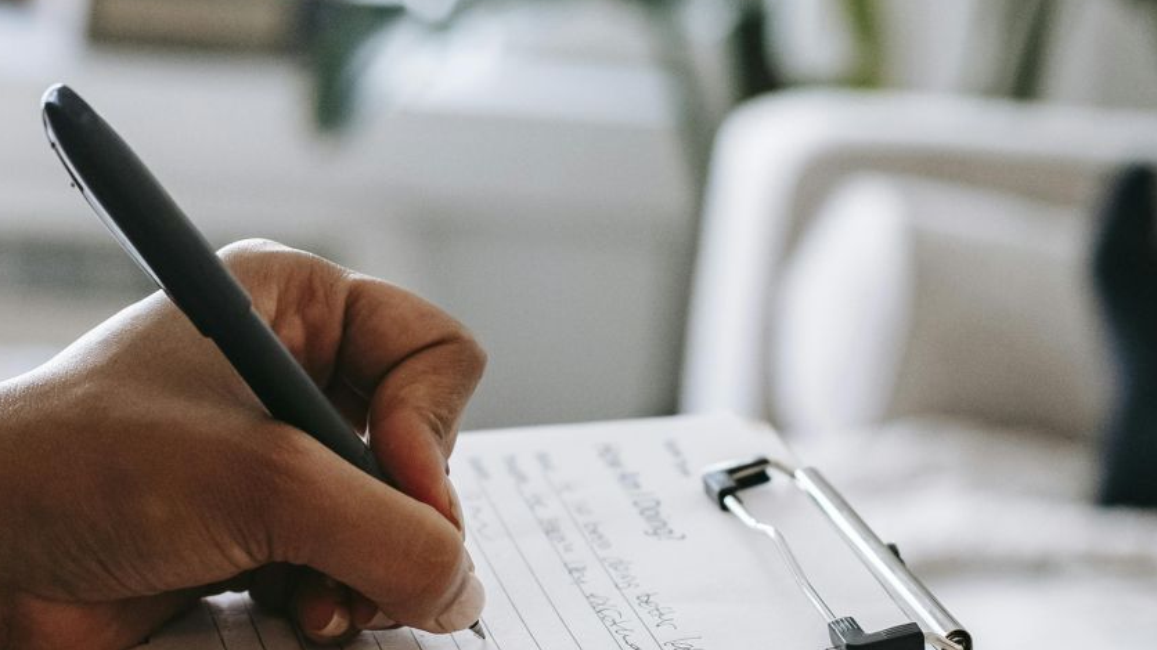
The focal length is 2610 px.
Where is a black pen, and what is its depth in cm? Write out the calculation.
Position in the image: (194, 273)
Edges: (46, 97), (486, 634)
Size in the image = sqrt((486 - 46)**2 + (634 - 97)**2) = 694 px
Physical size ~ 13.6 cm
Depth = focal length * physical size / size in the image = 2610 * 13.6 / 694 = 51.1 cm
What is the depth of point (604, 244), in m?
1.910
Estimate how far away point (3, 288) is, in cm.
179.4
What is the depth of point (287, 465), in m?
0.522
